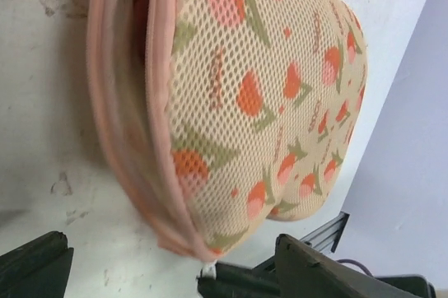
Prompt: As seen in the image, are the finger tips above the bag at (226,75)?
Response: no

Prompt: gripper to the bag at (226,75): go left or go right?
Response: right

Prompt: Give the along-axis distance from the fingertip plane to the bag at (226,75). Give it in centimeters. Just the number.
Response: 4.4

